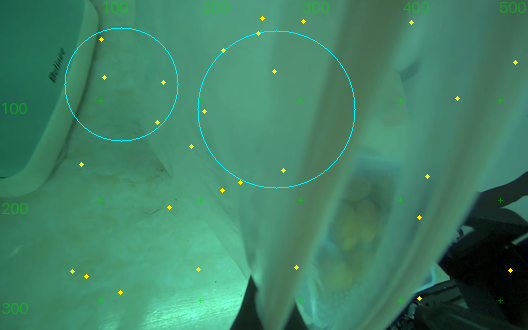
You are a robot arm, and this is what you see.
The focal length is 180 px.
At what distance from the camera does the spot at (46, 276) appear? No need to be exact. ~8 inches.
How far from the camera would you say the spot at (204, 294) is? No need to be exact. ~11 inches.
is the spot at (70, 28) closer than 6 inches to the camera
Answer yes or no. No.
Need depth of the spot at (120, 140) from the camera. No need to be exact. ~11 inches.
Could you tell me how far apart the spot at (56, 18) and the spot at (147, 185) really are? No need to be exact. ~8 inches.
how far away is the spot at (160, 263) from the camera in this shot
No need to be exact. ~10 inches.
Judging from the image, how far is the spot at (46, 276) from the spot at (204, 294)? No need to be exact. ~7 inches.
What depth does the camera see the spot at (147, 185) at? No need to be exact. ~11 inches.
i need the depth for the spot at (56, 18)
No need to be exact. ~8 inches.
